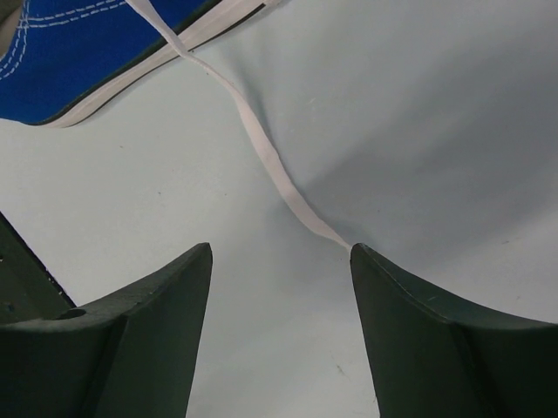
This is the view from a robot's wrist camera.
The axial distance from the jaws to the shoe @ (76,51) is 7.3cm.
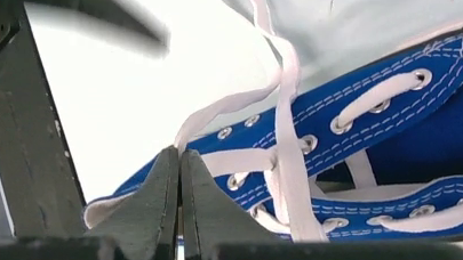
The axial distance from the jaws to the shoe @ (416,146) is 1.4cm.
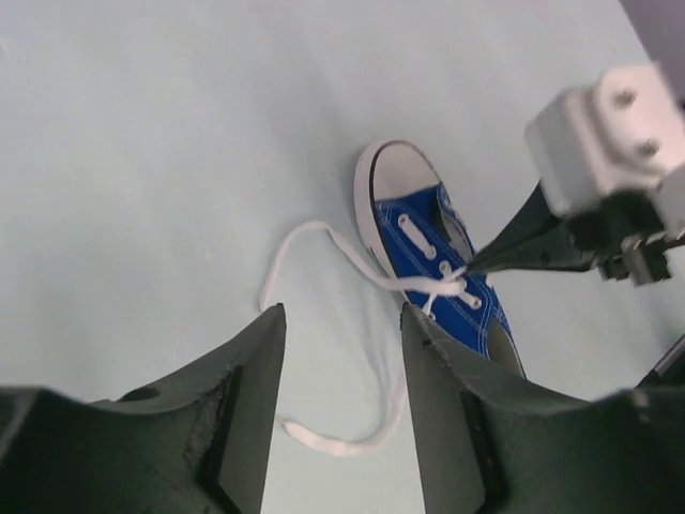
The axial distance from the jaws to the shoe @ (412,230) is 14.7cm.
